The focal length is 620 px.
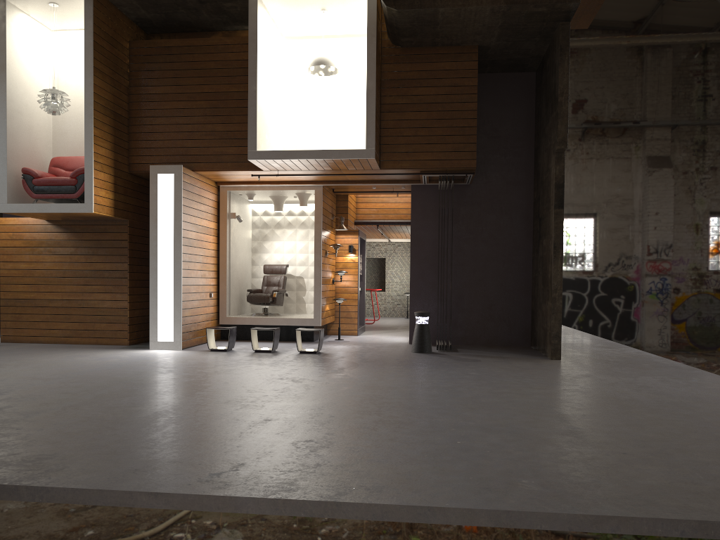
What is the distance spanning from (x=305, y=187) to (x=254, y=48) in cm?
287

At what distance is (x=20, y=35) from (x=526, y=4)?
8.08m

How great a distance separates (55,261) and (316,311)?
4.76 metres

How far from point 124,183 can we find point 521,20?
7002 mm

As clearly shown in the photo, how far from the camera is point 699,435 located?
484cm

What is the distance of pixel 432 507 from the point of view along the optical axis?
10.6 ft

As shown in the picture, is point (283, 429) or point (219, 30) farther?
point (219, 30)

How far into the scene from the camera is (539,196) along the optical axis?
35.7ft

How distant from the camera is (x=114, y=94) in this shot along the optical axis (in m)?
10.4

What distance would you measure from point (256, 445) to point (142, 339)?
7880 millimetres

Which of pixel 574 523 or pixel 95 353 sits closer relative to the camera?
pixel 574 523

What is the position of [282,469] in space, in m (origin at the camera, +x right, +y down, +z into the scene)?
(-0.48, 1.04, 3.86)

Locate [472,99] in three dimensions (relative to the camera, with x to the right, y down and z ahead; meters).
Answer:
(1.84, -3.32, 10.24)

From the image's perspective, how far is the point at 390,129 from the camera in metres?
10.4

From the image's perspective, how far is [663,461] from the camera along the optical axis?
4115 mm

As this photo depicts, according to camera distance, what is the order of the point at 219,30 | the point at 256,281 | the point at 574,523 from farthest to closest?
the point at 256,281
the point at 219,30
the point at 574,523

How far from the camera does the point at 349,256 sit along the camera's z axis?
44.6ft

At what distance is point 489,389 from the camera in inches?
271

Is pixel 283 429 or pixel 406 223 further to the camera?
pixel 406 223

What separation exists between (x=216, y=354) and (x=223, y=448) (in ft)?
19.0

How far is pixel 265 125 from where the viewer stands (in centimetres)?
1021

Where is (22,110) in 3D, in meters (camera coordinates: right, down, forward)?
(-5.60, -3.17, 10.32)

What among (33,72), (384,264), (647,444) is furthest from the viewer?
(384,264)
